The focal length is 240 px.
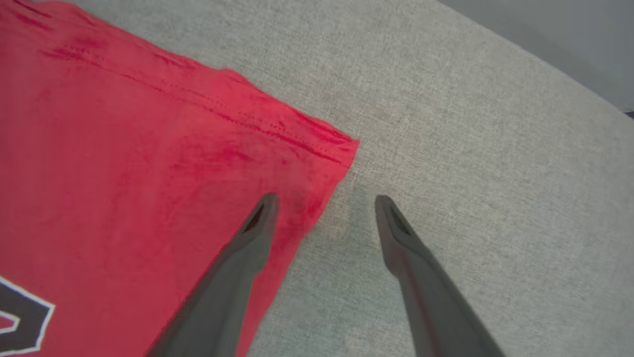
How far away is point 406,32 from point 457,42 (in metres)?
0.035

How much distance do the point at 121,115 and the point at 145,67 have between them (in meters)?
0.029

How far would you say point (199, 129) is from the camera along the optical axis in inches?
5.11

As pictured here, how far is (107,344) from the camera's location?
0.125 meters

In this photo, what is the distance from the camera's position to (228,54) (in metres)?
0.131

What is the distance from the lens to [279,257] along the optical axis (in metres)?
0.133

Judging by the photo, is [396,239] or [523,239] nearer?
[396,239]

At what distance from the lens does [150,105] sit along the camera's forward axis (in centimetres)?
12.7

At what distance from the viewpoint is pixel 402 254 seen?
0.076 metres

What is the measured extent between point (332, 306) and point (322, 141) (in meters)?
0.093

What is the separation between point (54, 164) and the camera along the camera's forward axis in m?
0.122

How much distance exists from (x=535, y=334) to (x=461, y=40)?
0.653 ft

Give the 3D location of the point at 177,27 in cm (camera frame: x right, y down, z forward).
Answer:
(-7.4, -8.0, 12.8)

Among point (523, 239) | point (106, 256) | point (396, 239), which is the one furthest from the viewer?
point (523, 239)

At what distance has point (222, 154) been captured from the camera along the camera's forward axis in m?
0.131

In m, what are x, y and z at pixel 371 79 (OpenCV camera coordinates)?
(0.033, -0.057, 0.141)

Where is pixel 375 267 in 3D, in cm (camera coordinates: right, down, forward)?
(3.4, 5.2, 13.9)

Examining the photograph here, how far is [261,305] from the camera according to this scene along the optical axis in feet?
0.436

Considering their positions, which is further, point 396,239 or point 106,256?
point 106,256

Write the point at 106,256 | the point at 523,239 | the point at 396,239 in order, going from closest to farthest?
the point at 396,239, the point at 106,256, the point at 523,239

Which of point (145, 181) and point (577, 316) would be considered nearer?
point (145, 181)

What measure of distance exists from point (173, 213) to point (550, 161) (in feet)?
0.768

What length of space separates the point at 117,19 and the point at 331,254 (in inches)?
6.78
